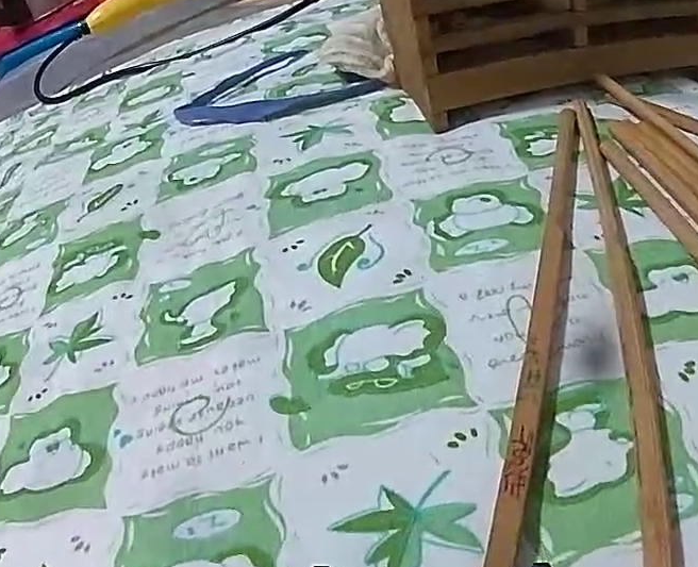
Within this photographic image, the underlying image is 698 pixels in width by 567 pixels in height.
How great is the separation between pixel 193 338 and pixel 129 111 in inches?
9.43

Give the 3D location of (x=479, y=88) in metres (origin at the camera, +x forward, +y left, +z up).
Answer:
(0.259, -0.051, 0.082)

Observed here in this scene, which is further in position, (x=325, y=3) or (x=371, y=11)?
(x=325, y=3)

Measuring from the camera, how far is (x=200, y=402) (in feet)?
0.568

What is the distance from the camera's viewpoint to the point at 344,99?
304mm

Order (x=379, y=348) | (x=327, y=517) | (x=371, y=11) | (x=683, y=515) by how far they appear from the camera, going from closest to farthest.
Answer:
(x=683, y=515) → (x=327, y=517) → (x=379, y=348) → (x=371, y=11)

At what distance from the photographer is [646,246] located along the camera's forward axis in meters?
0.184

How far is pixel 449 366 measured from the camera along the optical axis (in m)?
0.163

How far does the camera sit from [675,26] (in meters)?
0.257

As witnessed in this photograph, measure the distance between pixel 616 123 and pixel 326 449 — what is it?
17.3cm

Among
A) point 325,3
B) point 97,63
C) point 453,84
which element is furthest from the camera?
point 97,63

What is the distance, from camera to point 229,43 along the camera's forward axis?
1.428ft

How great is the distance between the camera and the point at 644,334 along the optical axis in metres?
0.158

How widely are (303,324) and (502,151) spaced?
0.109m

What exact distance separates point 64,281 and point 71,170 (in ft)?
0.367

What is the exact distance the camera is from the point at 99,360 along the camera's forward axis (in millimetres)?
199

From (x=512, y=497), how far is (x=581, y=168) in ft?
0.449

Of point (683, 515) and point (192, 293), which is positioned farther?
point (192, 293)

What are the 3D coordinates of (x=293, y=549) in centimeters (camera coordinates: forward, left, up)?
(13.3, 1.3, -5.7)

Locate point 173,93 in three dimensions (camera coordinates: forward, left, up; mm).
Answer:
(377, 106, 118)

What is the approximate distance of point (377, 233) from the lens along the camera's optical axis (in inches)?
8.40

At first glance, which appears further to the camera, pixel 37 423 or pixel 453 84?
pixel 453 84

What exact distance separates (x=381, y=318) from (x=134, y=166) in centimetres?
18.0
